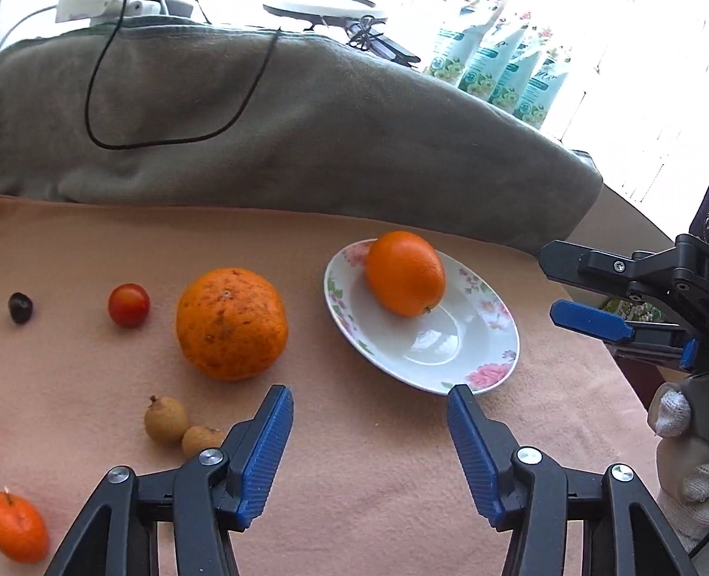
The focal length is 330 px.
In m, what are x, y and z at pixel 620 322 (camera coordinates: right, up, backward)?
(0.173, -0.020, -0.165)

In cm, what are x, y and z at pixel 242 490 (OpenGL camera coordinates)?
(-2.6, -4.6, -6.3)

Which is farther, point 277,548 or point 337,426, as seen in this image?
point 337,426

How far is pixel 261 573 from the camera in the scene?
0.12 meters

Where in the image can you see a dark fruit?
(20, 307)

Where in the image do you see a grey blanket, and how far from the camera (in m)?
(296,130), 0.272 m

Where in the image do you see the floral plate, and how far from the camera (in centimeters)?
(485, 357), 26.2 centimeters

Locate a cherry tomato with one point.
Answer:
(129, 304)

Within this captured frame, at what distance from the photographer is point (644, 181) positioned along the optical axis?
1316 millimetres

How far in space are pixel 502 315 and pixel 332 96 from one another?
0.26 meters

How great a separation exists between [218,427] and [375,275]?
167mm

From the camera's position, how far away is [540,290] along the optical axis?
0.42 meters

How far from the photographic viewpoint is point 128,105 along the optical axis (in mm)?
214

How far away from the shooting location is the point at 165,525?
0.12 metres

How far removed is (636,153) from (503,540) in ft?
6.75

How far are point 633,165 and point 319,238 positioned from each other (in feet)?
6.55

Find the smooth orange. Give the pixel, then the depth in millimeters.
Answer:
(405, 273), 259 millimeters

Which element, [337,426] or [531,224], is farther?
[531,224]

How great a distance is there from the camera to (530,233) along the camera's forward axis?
45.1 cm

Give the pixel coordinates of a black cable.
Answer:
(170, 142)

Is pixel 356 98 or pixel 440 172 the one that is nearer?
pixel 356 98

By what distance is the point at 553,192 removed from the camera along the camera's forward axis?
0.40 metres

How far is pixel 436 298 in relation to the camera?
0.880ft
